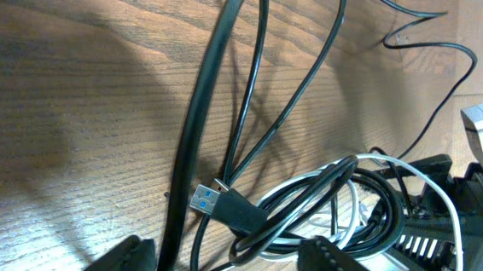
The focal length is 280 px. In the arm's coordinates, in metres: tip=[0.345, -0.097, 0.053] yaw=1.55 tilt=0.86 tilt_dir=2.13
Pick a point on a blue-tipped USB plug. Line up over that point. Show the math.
Blue-tipped USB plug: pixel (206, 200)
Spot straight below the gripper: (137, 216)
Gap right in the picture ≈ 0.013 m
Gap up in the picture ≈ 0.012 m
Picture right, in the arm's axes = (cos(yaw), sin(yaw)) = (cos(1.55), sin(1.55)) = (0.021, 1.000)
Picture up, in the arm's axes = (-sin(yaw), cos(yaw)) = (-1.000, 0.021)
Move = gap right × picture right + gap up × picture up = 0.013 × (0.021, 1.000) + 0.012 × (-1.000, 0.021) = (-0.012, 0.013) m
New position = tip + move = (0.345, -0.097) + (-0.012, 0.013) = (0.333, -0.084) m
Length of the move = √((-0.012)² + 0.013²) = 0.018 m
Lined up before moving (within 0.02 m)? 0.018 < 0.02, so yes
